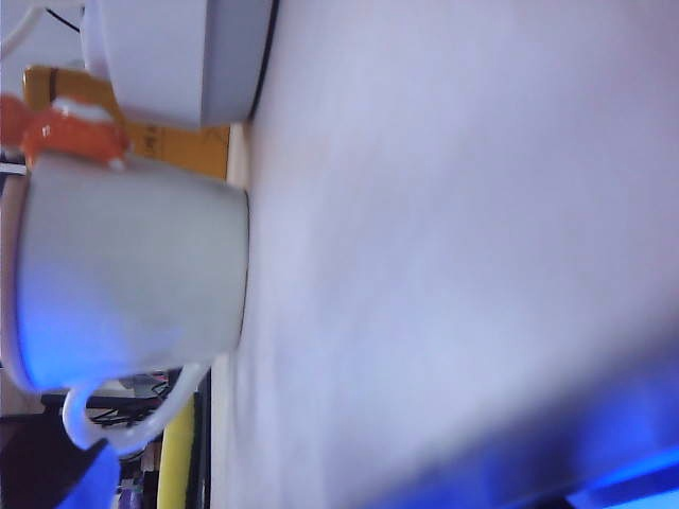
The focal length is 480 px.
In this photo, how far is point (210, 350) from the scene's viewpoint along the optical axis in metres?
0.200

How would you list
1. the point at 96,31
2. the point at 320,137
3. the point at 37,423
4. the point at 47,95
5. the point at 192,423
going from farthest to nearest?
1. the point at 37,423
2. the point at 192,423
3. the point at 47,95
4. the point at 96,31
5. the point at 320,137

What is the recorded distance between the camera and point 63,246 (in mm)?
161

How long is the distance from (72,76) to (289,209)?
288 millimetres

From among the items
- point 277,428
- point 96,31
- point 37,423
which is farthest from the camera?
point 37,423

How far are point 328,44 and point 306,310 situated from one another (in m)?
0.048

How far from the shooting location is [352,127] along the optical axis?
0.068 m

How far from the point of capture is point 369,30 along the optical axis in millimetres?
63

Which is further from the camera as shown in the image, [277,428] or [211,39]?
[211,39]

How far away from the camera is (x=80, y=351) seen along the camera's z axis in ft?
0.561

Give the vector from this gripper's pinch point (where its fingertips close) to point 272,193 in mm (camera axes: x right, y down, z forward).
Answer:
(-12, -54, 43)

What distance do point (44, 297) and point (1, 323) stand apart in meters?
0.015

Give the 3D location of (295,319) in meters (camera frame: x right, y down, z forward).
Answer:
(-0.010, 0.013, 0.097)

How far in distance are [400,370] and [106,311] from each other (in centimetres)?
15.1

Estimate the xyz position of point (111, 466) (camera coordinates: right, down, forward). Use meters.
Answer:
(-0.042, 0.038, 0.087)

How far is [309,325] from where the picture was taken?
0.086 meters

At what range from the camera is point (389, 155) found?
53 millimetres

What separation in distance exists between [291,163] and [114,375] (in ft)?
0.422

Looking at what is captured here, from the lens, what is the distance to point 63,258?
0.161 metres

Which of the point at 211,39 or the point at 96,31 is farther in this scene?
the point at 96,31

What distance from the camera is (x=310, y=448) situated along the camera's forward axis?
80 millimetres

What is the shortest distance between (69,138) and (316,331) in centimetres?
13.9

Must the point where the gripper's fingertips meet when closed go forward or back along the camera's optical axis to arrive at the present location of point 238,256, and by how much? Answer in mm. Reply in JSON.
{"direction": "forward", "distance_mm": 93}

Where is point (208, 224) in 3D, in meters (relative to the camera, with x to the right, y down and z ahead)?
(-0.053, -0.011, 0.188)

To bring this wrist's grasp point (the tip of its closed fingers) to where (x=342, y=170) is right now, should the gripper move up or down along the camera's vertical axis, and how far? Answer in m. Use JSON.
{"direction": "up", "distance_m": 0.049}

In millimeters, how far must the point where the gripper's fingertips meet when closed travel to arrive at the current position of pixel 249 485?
66

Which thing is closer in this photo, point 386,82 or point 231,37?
point 386,82
